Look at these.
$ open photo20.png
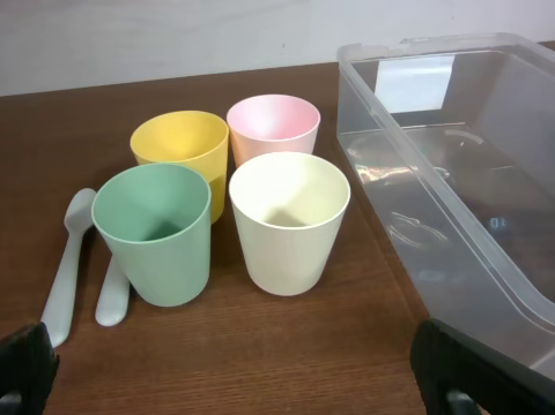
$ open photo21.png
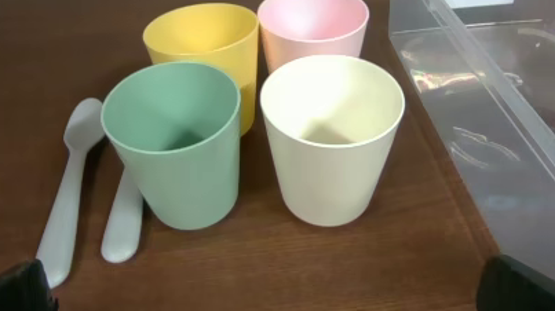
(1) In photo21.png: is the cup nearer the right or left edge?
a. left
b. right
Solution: a.
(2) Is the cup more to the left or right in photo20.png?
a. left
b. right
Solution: a.
